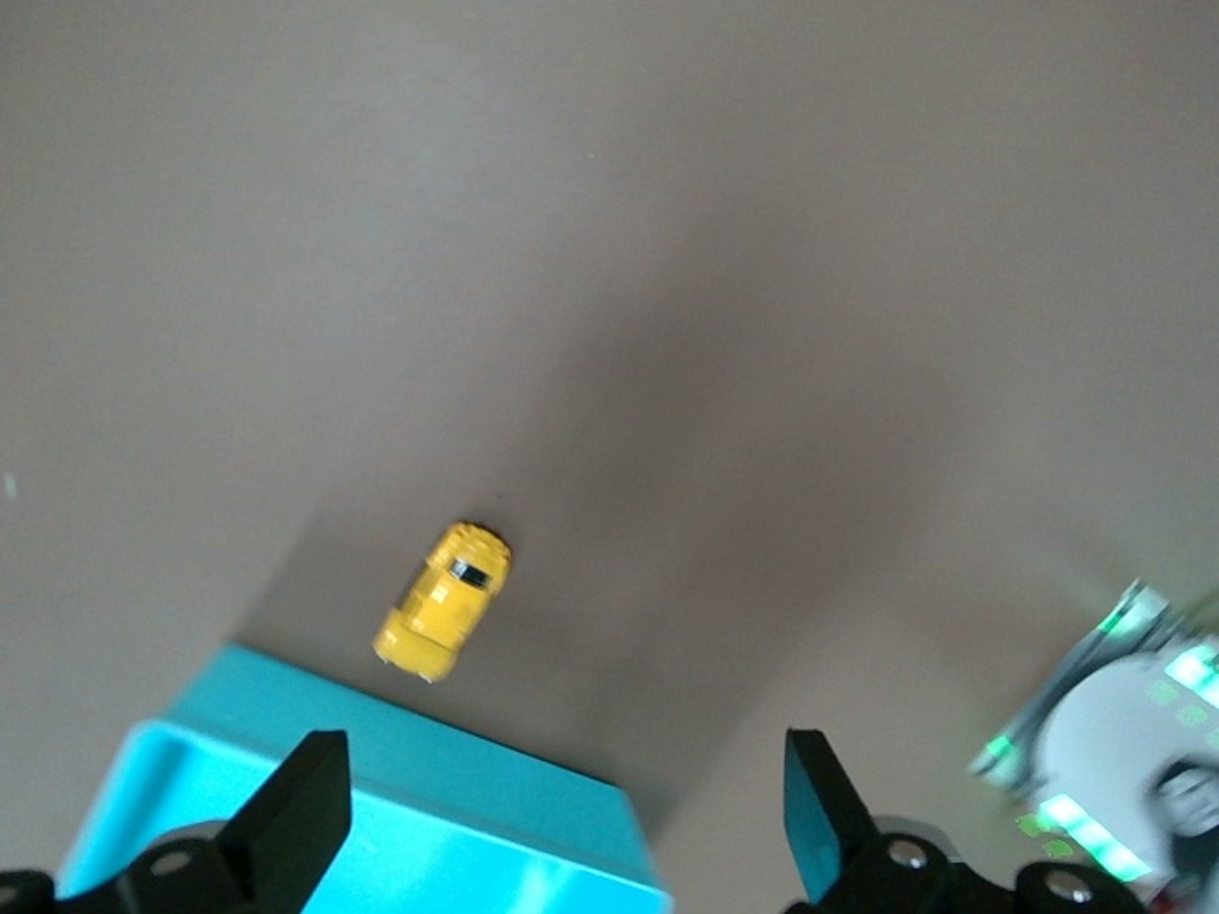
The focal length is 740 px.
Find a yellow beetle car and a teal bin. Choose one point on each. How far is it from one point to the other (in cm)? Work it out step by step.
Yellow beetle car: pixel (425, 629), depth: about 44.7 cm
Teal bin: pixel (471, 827), depth: about 42.0 cm
Difference across the image: about 11.3 cm
Depth difference = 44.7 - 42.0 = 2.7 cm
Straight-line distance = sqrt(difference across the image^2 + depth difference^2) = sqrt(11.3^2 + 2.7^2) = 11.6 cm
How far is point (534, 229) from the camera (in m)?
0.427
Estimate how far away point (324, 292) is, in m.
0.416
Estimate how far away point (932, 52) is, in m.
0.437
